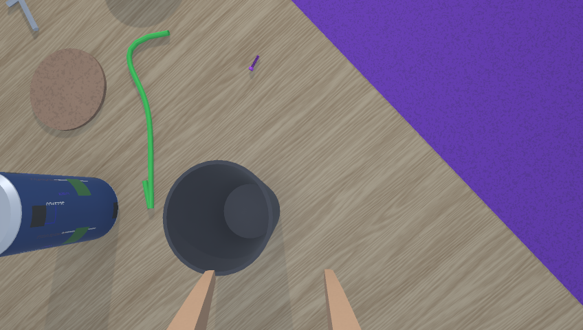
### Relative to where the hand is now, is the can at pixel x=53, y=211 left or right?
Left.

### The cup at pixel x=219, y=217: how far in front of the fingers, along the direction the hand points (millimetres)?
About 173 mm.

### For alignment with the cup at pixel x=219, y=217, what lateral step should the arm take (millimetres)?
60 mm to the left.

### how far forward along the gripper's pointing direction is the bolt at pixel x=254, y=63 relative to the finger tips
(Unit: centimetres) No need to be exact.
About 26 cm.

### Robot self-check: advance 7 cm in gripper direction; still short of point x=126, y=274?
Yes.

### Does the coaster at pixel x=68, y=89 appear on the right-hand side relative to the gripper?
No.

